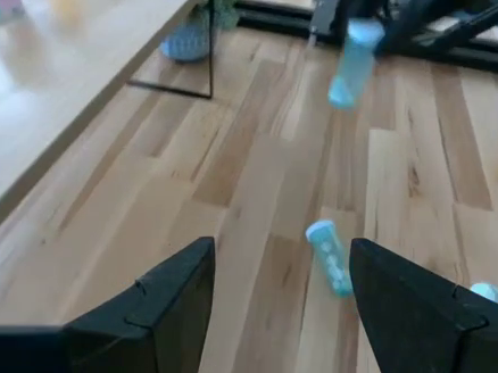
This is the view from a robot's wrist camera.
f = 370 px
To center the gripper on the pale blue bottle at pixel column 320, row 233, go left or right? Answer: right
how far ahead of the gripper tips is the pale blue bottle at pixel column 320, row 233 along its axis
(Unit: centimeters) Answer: 19.6
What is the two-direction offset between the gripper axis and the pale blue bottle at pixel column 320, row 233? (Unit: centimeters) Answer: 4.5 to the right / 9.0 down
